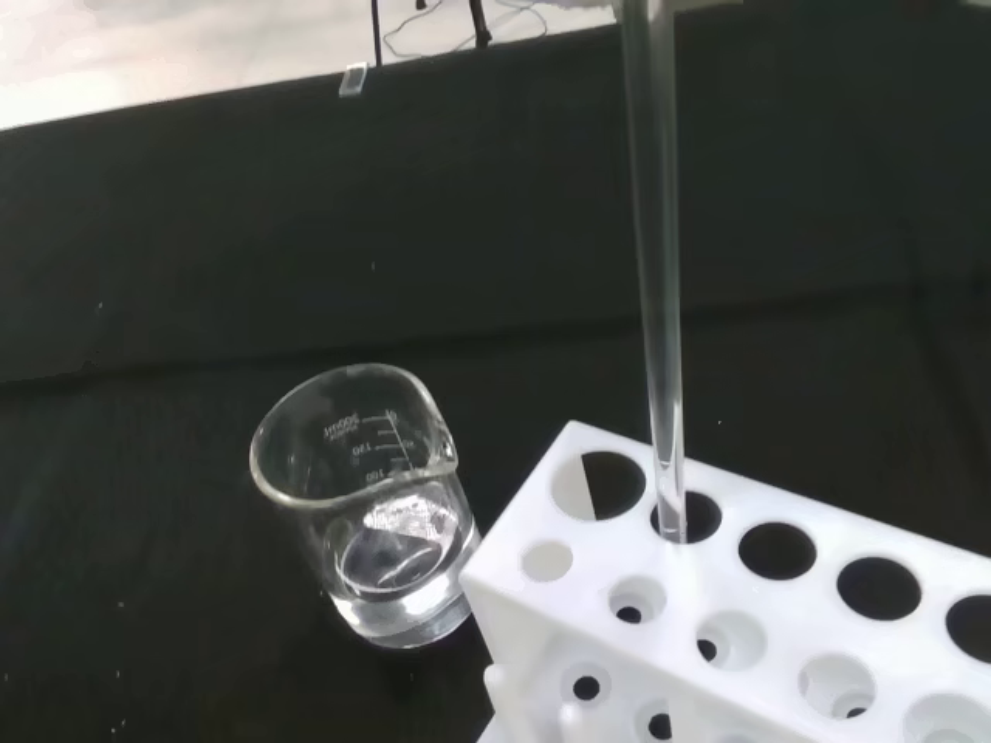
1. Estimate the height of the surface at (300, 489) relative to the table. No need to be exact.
7 centimeters
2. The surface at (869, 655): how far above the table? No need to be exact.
9 centimeters
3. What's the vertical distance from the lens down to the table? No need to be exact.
33 centimeters
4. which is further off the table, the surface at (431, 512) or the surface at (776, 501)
The surface at (776, 501)
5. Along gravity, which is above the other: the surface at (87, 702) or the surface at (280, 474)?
The surface at (280, 474)
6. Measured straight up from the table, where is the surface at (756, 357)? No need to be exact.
0 centimeters
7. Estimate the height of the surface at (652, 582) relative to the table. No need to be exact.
9 centimeters
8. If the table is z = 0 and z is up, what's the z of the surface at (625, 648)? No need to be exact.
9 centimeters
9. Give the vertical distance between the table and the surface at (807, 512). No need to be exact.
9 centimeters
